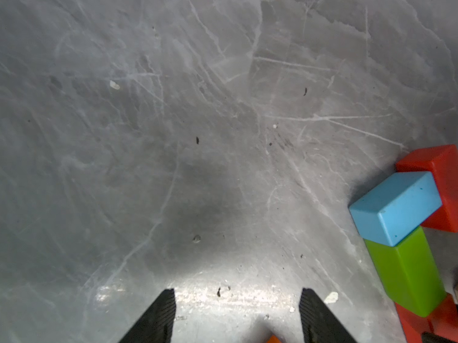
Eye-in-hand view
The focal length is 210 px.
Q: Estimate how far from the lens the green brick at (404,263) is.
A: ~5.9 in
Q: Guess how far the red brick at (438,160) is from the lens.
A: ~6.1 in
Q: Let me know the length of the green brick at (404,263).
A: ~2.3 in
